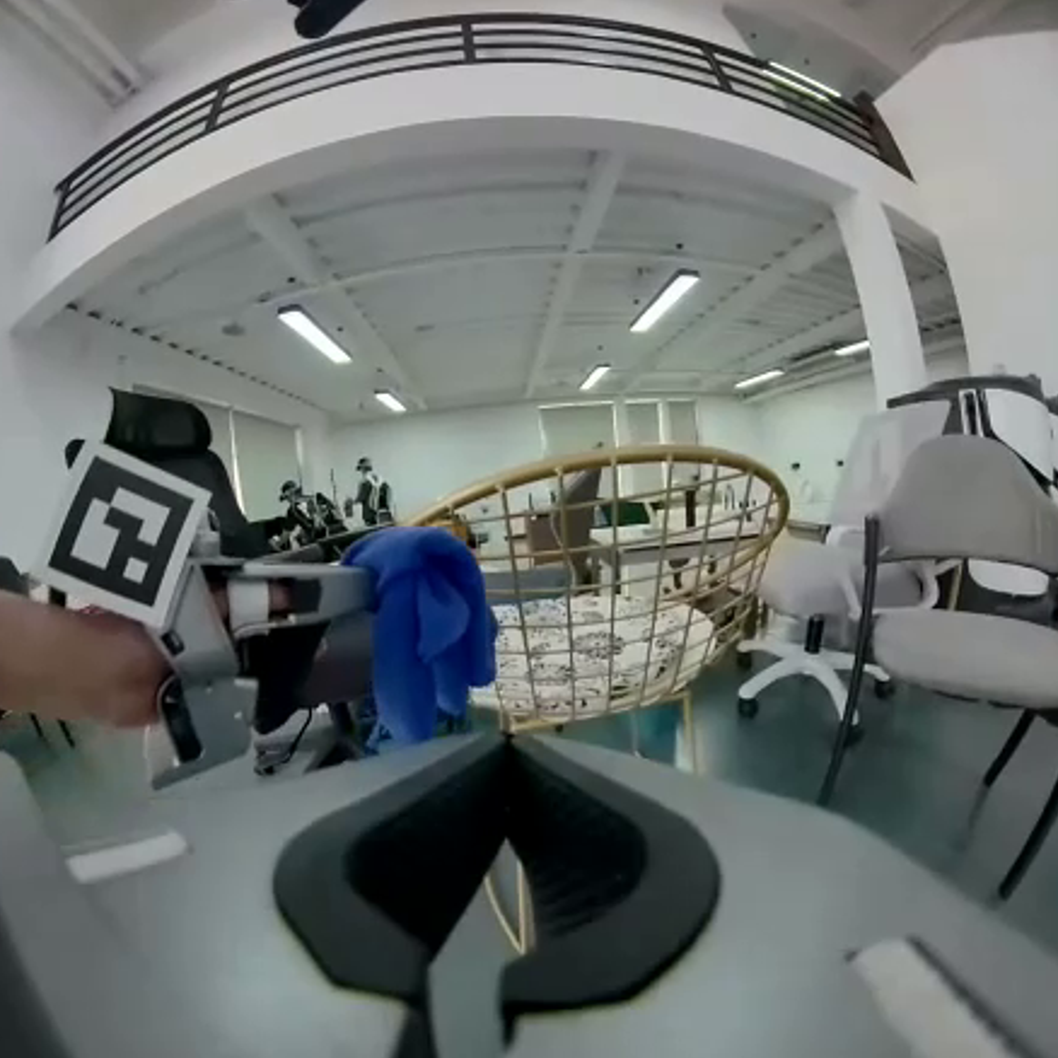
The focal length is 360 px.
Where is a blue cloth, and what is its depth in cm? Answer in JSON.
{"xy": [433, 609], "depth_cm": 21.6}
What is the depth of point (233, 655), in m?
0.14
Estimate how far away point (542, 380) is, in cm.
496.6
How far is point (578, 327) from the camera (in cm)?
385.3
